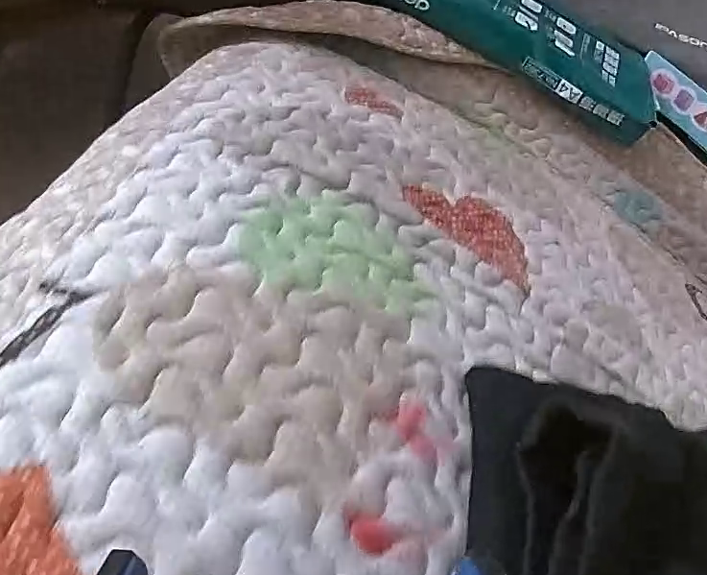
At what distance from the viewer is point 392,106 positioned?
0.435 metres

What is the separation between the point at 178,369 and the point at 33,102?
0.838m

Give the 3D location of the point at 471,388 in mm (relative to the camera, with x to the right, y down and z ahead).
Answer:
(56, 46, 271)

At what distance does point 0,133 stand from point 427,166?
68.9cm

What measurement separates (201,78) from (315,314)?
0.221 metres

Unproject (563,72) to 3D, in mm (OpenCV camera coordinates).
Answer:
(189, -200, 487)

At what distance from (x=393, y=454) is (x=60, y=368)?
13.4cm

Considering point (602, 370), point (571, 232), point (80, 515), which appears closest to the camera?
point (80, 515)

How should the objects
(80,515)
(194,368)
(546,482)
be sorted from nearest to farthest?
(80,515) → (194,368) → (546,482)

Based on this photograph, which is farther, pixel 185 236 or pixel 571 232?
pixel 571 232

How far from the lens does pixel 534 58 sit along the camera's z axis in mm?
488

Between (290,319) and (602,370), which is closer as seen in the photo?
(290,319)

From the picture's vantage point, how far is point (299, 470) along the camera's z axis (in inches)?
8.03

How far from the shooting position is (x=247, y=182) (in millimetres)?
307

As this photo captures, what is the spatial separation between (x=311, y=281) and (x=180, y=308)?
0.211 feet

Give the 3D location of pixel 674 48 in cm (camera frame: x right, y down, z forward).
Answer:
(38.5, -30.5, 59.7)

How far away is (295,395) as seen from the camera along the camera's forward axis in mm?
226

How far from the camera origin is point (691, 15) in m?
0.597

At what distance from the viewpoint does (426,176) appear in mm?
387

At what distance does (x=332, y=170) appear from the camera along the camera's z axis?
0.338 meters

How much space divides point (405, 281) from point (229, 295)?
0.329 ft

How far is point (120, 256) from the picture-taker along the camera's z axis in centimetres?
24.3

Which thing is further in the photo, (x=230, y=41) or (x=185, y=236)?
(x=230, y=41)
